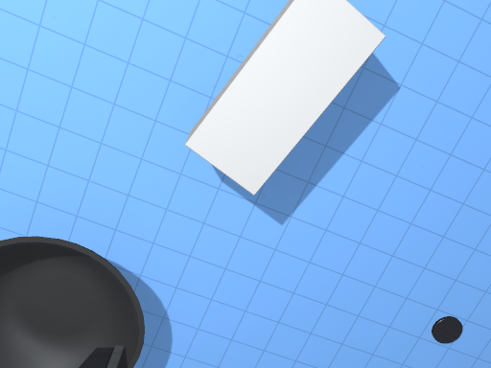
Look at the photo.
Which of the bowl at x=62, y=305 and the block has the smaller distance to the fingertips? the block
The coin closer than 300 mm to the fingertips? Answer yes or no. yes
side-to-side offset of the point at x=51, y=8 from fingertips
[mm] 113 mm left
